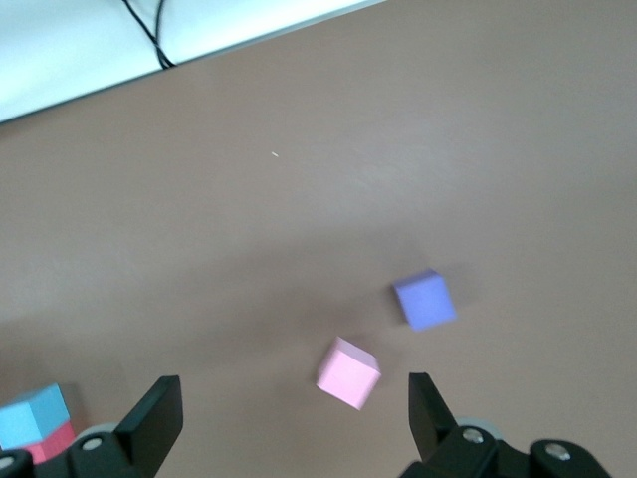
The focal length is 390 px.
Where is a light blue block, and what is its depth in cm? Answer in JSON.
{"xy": [423, 294], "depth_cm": 50.3}
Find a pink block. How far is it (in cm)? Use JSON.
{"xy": [348, 372], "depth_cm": 51.8}
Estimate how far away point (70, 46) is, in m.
0.527
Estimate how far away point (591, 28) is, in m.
0.525
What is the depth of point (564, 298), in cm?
55.5
